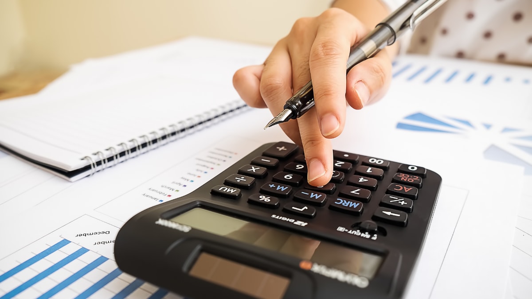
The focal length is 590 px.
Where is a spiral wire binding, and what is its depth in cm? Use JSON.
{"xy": [162, 136], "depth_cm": 32.3}
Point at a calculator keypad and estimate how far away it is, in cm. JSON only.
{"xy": [335, 195], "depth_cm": 24.7}
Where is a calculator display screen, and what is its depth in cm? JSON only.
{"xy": [282, 241], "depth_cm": 21.7}
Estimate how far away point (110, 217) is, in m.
0.255
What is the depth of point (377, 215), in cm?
22.8
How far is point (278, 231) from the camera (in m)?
0.224
